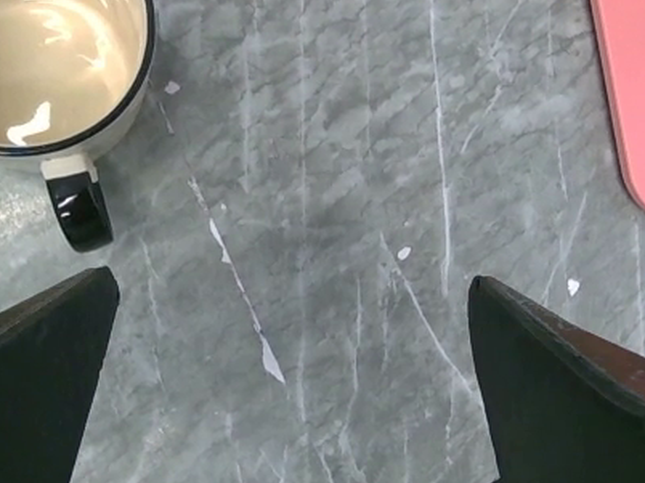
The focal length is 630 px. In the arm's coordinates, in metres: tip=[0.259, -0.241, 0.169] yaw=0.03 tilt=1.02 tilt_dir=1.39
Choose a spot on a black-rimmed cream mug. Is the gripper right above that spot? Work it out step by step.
Black-rimmed cream mug: at (7, 15)
Spot straight below the gripper: (200, 282)
Offset right in the picture ~ -0.089 m
Offset up in the picture ~ 0.116 m
Picture right, in the arm's axes = (cos(yaw), sin(yaw)) = (cos(0.03), sin(0.03)) = (1.000, 0.030)
Picture up, in the arm's axes = (-sin(yaw), cos(yaw)) = (-0.030, 1.000)
Move = offset right * picture right + offset up * picture up = -0.089 * (1.000, 0.030) + 0.116 * (-0.030, 1.000) = (-0.092, 0.113) m
New position = tip + move = (0.259, -0.241) + (-0.092, 0.113) = (0.167, -0.128) m
Length of the move = sqrt((-0.092)**2 + 0.113**2) = 0.146 m
Lined up (within 0.02 m)? 0.146 >= 0.02, so no
